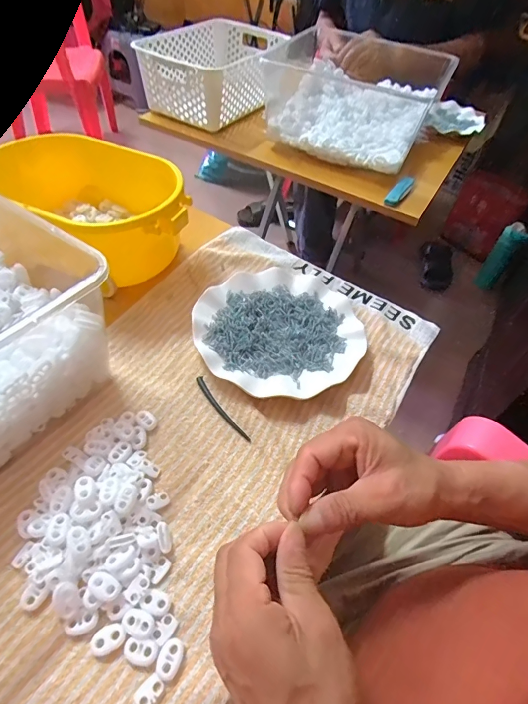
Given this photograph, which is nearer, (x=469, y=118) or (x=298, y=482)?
(x=298, y=482)

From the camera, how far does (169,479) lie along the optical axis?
0.347 meters

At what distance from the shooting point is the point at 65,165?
522 mm

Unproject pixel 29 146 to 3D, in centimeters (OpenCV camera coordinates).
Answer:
(-29.5, -25.9, 50.2)

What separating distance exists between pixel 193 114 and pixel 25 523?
0.763 meters

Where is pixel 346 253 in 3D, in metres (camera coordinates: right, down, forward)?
(0.269, -0.321, 1.296)

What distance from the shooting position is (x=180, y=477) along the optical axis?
34.9 centimetres

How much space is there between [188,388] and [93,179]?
33.4 centimetres

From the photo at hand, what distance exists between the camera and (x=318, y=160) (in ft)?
2.463

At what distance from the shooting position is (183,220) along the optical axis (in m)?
0.451

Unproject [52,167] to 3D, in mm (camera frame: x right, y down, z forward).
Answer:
(-277, -241, 522)

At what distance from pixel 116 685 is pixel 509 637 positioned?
248 millimetres

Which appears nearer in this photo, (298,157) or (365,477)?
(365,477)

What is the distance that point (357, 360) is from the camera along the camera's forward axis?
0.419m

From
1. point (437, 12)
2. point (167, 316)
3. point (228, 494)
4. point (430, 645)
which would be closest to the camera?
point (430, 645)

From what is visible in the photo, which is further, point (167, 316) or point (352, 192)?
point (352, 192)

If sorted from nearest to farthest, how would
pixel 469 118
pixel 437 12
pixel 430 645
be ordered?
pixel 430 645 → pixel 469 118 → pixel 437 12

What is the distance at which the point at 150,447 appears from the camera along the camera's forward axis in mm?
364

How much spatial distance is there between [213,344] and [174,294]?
0.106 metres

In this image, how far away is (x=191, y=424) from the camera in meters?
0.380

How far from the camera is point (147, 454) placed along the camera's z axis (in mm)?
358

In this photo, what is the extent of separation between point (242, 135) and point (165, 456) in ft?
2.201

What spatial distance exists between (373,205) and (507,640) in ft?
2.044
